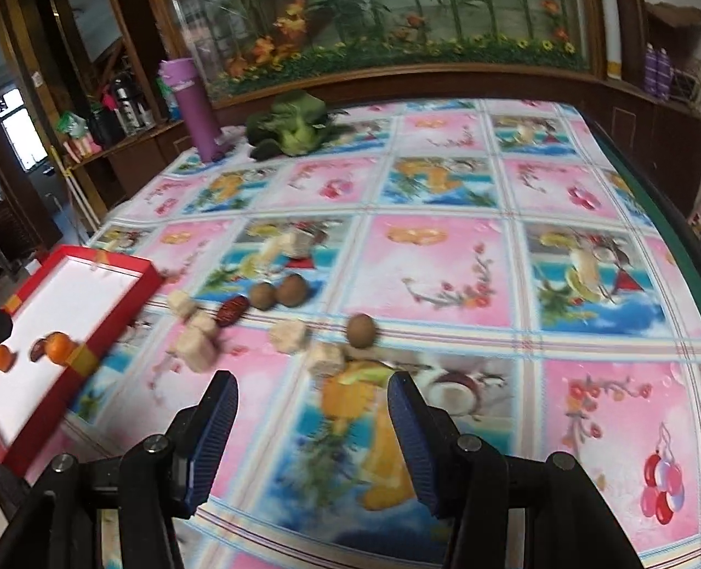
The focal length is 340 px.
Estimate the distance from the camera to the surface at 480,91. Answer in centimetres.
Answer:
103.0
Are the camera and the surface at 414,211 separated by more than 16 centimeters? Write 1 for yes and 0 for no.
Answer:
1
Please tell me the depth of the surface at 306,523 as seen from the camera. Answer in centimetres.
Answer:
13.5
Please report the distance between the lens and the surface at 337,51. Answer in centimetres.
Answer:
111.5
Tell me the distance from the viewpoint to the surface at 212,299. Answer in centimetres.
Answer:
27.5
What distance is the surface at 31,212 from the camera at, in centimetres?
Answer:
223.1
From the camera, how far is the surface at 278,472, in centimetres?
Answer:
15.9
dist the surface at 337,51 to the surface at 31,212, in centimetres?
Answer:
339.2
